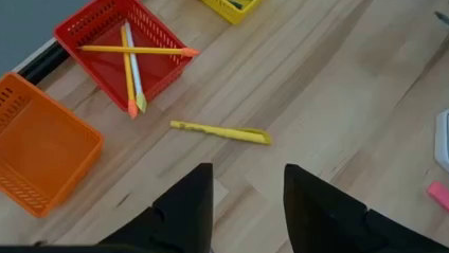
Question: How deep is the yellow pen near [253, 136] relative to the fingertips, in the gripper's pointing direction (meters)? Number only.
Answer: 0.326

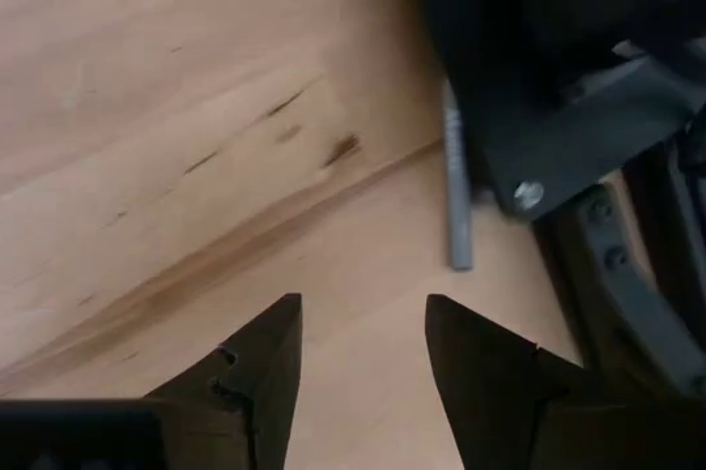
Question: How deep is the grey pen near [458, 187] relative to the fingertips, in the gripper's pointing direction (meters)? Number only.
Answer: 0.054

